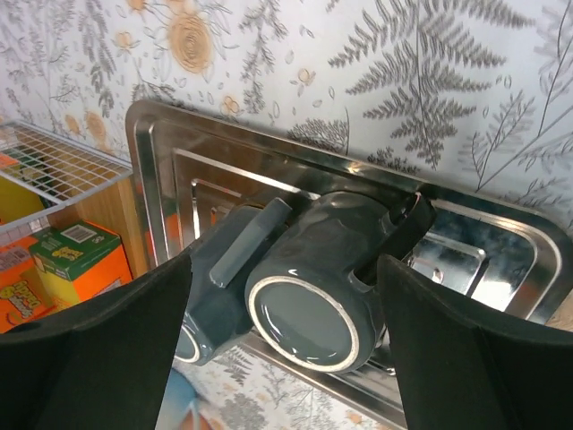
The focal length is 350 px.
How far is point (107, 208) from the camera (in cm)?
38.6
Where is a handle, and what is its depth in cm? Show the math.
Position in the image: (275, 212)
Opposite edges: (212, 282), (285, 202)
Apparent size = sqrt((285 - 212)**2 + (282 - 202)**2) = 108 px
Actual size ~ 7.3 cm
Depth = focal length * actual size / apparent size = 350 * 7.3 / 108 = 23.7 cm
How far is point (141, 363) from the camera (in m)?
0.101
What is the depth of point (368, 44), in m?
0.196
